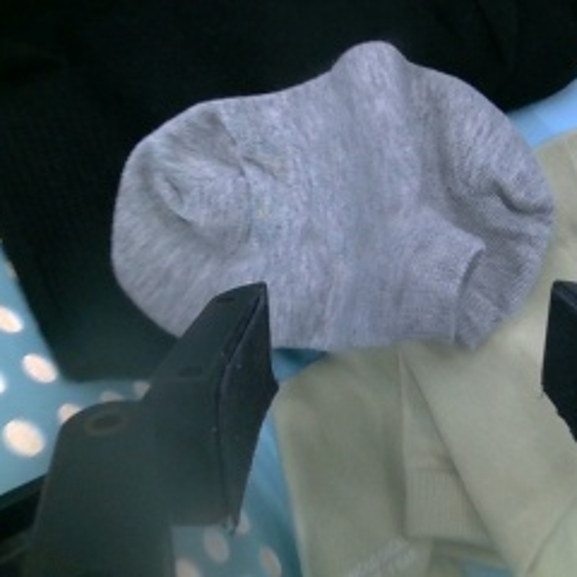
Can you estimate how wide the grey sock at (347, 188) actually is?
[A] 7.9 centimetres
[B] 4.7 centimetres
A

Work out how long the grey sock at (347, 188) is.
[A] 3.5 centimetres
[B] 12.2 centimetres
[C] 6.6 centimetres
B

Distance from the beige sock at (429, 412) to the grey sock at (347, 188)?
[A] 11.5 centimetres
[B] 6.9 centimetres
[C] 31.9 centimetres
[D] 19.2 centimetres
B

